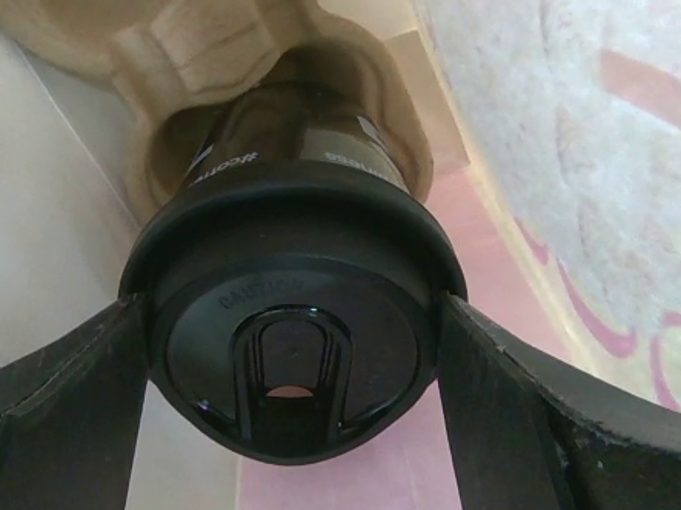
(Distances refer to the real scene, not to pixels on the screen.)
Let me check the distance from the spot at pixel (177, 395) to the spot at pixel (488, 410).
About 7.6 centimeters.
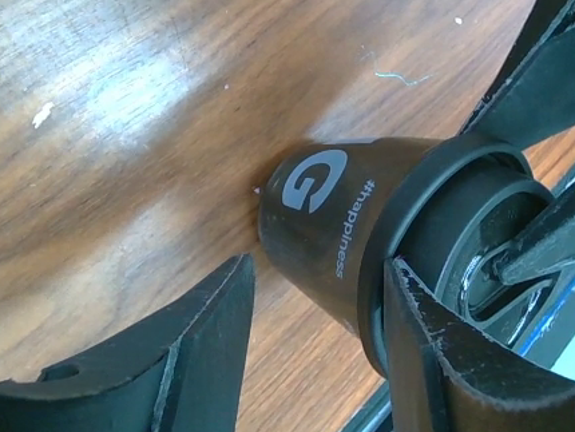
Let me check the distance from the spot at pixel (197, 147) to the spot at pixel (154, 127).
About 1.9 centimeters.
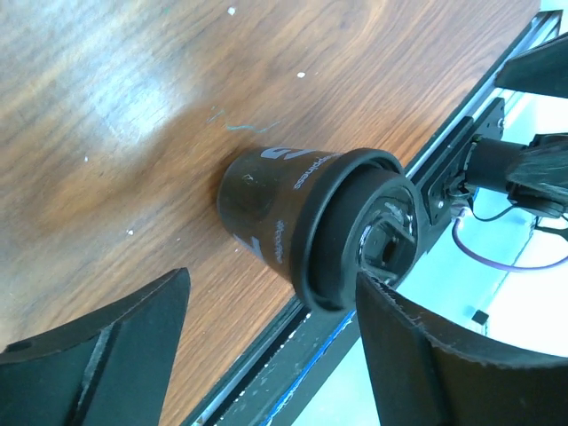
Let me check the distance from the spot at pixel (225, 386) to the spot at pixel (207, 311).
About 8.9 centimeters.
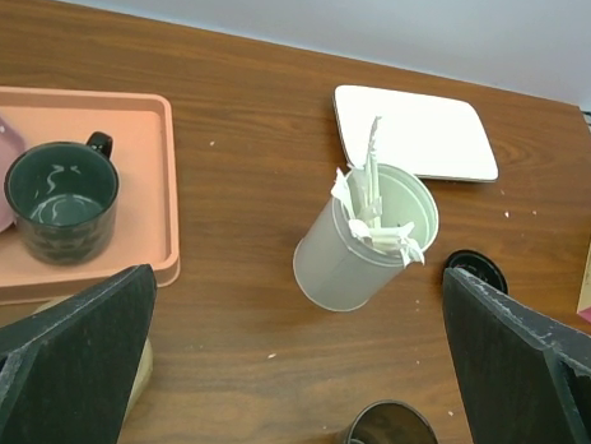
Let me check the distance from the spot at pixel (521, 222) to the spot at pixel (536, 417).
About 71.1 centimeters.
